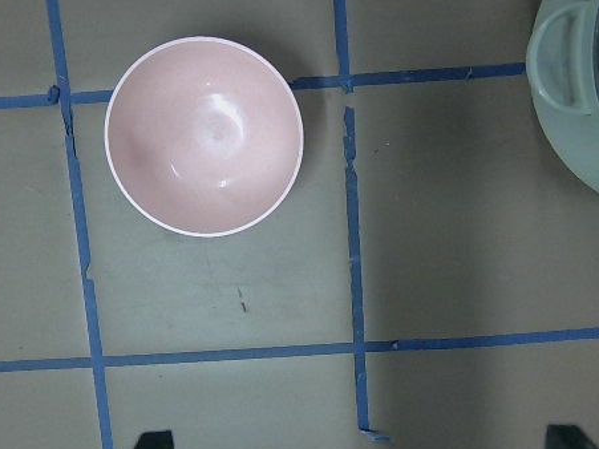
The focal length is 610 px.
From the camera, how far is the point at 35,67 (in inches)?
20.49

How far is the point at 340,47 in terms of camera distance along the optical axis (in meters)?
0.511

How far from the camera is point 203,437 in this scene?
57.6cm

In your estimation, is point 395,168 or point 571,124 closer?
point 571,124

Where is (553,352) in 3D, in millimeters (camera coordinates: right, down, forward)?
(229, 116, 551)

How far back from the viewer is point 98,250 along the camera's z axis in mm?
547

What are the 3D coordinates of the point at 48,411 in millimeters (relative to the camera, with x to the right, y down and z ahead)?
(-233, 173, 575)

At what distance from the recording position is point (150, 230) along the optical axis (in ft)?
1.780

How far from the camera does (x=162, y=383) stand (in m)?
0.567

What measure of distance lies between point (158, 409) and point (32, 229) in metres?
0.199

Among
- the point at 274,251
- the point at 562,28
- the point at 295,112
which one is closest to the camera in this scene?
the point at 562,28

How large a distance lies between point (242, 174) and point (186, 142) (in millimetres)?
54

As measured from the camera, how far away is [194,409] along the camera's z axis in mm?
571

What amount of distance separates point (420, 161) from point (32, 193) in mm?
338

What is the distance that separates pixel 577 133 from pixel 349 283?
224 millimetres

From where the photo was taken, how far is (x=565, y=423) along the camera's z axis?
563 millimetres

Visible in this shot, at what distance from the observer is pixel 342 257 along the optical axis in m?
0.542

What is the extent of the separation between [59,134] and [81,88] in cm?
4.5

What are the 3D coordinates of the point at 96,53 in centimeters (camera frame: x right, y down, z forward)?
(-17.0, -14.3, 51.8)

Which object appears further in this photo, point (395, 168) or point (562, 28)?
point (395, 168)

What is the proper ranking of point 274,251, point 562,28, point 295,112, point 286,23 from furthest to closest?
point 274,251, point 286,23, point 295,112, point 562,28

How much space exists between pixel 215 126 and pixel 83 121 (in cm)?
11.5

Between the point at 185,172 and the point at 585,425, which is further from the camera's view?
the point at 585,425
